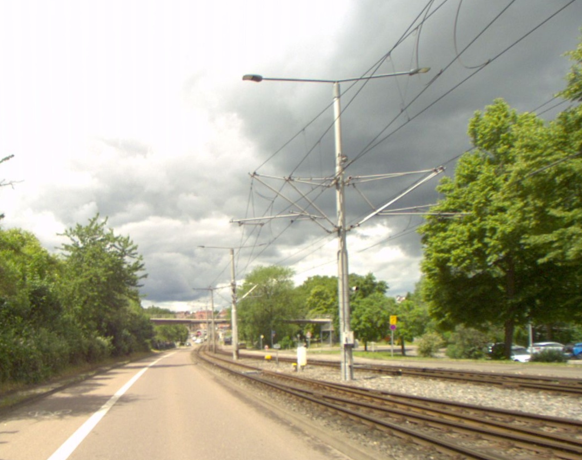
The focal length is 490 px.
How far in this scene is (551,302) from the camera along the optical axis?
1168 inches

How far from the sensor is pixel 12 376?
15.7 metres

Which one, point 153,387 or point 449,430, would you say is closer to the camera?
point 449,430

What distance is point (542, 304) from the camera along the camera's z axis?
29.9 meters

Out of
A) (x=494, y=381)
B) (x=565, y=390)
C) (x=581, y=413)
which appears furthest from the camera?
(x=494, y=381)

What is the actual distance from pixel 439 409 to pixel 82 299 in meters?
27.4

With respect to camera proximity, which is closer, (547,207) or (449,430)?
(449,430)

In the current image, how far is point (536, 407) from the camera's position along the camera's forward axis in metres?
11.4

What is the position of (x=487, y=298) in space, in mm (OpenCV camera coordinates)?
(10296, 4147, 31304)

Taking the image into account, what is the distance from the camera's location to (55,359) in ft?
69.7

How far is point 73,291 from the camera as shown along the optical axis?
1268 inches

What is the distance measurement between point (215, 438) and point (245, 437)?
0.52 m

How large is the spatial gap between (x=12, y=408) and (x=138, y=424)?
3.97 metres

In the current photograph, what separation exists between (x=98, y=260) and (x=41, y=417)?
81.0 feet

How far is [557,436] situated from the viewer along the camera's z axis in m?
8.37

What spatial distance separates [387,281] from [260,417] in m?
72.4

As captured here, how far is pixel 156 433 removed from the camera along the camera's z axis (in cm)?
849

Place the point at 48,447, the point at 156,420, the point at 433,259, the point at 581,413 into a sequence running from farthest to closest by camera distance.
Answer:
the point at 433,259, the point at 581,413, the point at 156,420, the point at 48,447

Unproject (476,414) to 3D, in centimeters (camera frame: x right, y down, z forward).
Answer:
(335, 349, 995)

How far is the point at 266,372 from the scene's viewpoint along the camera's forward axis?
24.3 m

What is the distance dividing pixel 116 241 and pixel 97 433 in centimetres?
2884

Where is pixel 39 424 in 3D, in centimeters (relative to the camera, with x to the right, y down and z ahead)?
(-546, 409, 929)
